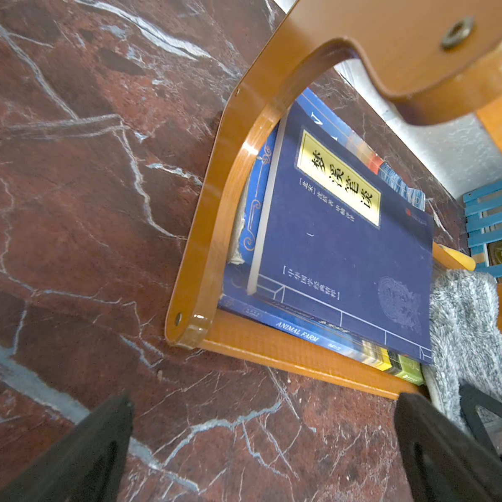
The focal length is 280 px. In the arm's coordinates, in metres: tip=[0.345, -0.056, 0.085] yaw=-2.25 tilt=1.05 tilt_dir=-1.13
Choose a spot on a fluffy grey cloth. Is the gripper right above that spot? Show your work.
Fluffy grey cloth: at (467, 337)
Where the gripper would land: (178, 401)
Offset right in the image ≈ 0.251 m
Offset up in the image ≈ 0.046 m
Image right, in the arm's axes = (cos(yaw), sin(yaw)) = (cos(-2.25), sin(-2.25)) = (-0.628, -0.778)
Image up, in the arm's axes = (-sin(yaw), cos(yaw)) = (0.778, -0.628)
Move = offset right × image right + offset up × image up = 0.251 × (-0.628, -0.778) + 0.046 × (0.778, -0.628) = (-0.122, -0.224) m
New position = tip + move = (0.345, -0.056) + (-0.122, -0.224) = (0.223, -0.280) m
Distance to move = √((-0.122)² + (-0.224)²) = 0.255 m
Lined up (within 0.02 m)? 0.255 ≥ 0.02, so no
